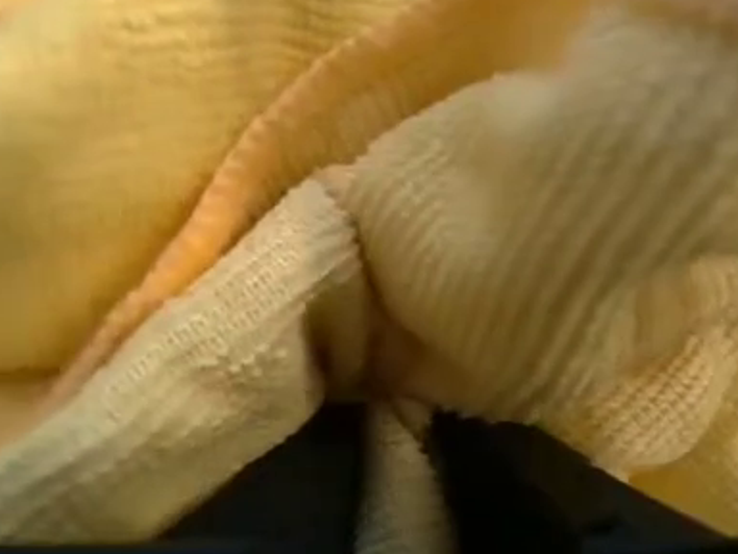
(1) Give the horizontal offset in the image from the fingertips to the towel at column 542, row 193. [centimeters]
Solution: 1.3cm right
